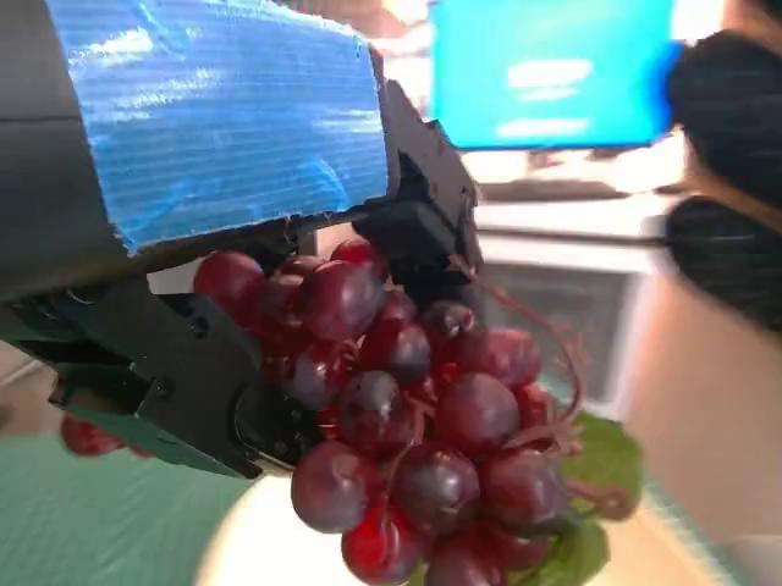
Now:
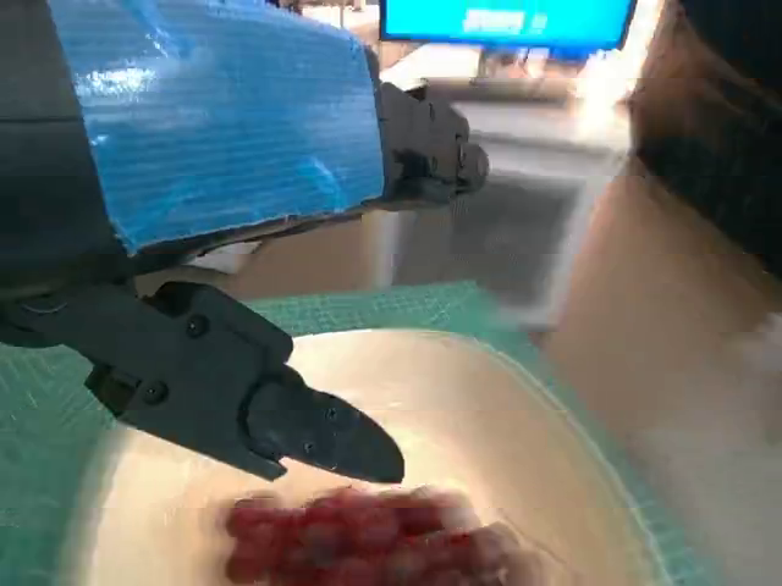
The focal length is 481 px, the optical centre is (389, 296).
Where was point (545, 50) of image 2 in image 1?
[588, 151]
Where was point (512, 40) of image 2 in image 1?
[557, 143]
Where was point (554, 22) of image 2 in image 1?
[595, 124]
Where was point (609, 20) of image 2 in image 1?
[649, 118]
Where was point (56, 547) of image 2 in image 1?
out of view
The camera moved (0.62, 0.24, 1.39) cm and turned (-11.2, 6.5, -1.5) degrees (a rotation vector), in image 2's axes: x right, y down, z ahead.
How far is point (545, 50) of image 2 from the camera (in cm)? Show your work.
Same point in image 1: (588, 151)
Lens distortion: small
Without the rotation = (588, 151) rotated by (11.2, -6.5, 1.5) degrees = (545, 54)
Parallax in y = 54 - 50 = 4 px, too small to triangulate
Estimated depth ≈ 102.8 cm
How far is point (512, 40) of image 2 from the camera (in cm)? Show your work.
Same point in image 1: (557, 143)
Lens distortion: small
Without the rotation = (557, 143) rotated by (11.2, -6.5, 1.5) degrees = (514, 43)
Parallax in y = 43 - 40 = 3 px, too small to triangulate
Estimated depth ≈ 102.0 cm
